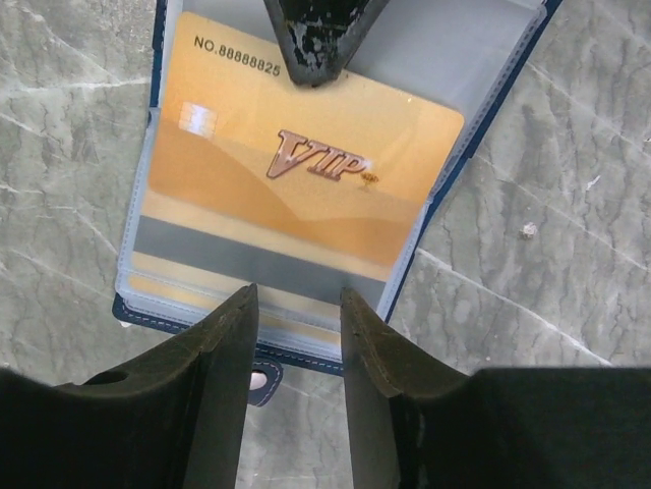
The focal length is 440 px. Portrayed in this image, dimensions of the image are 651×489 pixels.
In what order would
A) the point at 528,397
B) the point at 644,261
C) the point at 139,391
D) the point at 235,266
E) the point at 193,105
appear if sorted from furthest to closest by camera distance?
the point at 644,261 > the point at 235,266 > the point at 193,105 > the point at 139,391 > the point at 528,397

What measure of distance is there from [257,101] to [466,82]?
0.07 m

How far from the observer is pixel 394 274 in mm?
152

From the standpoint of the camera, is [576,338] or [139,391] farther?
[576,338]

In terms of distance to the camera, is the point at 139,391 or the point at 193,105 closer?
the point at 139,391

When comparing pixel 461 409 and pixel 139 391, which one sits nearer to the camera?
pixel 461 409

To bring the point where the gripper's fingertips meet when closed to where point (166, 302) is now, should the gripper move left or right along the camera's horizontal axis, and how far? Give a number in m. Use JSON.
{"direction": "left", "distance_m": 0.047}

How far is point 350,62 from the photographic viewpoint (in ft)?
0.42

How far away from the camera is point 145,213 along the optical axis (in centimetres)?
14.3

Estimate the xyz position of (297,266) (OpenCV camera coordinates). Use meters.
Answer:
(-0.010, 0.007, 0.150)

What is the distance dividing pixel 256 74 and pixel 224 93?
1.1 centimetres

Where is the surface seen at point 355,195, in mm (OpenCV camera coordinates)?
(9, -15, 136)

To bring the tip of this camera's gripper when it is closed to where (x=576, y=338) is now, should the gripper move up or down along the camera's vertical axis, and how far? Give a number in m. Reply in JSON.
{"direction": "down", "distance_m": 0.022}

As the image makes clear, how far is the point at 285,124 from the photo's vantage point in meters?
0.13

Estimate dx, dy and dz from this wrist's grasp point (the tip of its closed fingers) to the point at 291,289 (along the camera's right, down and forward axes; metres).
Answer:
(-0.002, -0.002, 0.005)

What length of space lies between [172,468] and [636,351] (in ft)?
0.66

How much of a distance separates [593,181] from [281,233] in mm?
121

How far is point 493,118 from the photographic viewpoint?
160mm

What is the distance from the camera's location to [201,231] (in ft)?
0.48

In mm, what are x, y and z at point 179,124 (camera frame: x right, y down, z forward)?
(-44, -36, 131)

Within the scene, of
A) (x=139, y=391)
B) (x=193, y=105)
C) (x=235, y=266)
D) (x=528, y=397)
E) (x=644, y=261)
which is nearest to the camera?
(x=528, y=397)

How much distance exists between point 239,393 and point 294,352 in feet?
0.18

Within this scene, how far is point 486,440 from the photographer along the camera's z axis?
0.03 meters

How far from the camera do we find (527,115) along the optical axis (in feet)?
0.53

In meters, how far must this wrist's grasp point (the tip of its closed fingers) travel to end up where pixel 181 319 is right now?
0.04

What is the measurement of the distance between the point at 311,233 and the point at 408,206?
0.104 feet

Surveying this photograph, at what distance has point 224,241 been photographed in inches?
5.80
